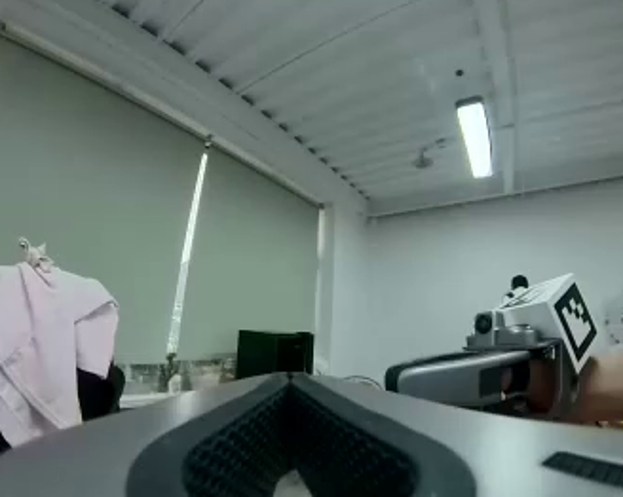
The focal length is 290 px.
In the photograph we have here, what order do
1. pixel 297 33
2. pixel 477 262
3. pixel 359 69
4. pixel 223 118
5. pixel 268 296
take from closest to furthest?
pixel 297 33 → pixel 359 69 → pixel 223 118 → pixel 268 296 → pixel 477 262

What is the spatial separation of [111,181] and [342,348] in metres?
2.88

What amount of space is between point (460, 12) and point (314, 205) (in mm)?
2510

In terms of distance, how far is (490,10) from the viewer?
119.6cm

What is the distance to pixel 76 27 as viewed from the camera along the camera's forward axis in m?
1.16

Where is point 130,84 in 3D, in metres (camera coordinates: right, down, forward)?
(-1.242, -1.136, 1.575)

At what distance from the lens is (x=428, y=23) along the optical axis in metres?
1.48

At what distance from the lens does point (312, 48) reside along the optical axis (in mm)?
1736

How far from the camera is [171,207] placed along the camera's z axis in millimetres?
1991

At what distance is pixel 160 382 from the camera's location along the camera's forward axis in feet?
5.96

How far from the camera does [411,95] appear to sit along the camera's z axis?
2.14 meters

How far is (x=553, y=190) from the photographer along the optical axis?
2948 millimetres

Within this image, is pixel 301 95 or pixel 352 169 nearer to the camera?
pixel 301 95

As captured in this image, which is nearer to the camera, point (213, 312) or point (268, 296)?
point (213, 312)

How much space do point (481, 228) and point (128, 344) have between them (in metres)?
3.86

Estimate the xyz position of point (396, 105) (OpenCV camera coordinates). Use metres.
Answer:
(0.744, -1.227, 2.266)

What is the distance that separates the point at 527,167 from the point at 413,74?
2080mm

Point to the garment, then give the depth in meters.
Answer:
(52, 351), 0.389 meters
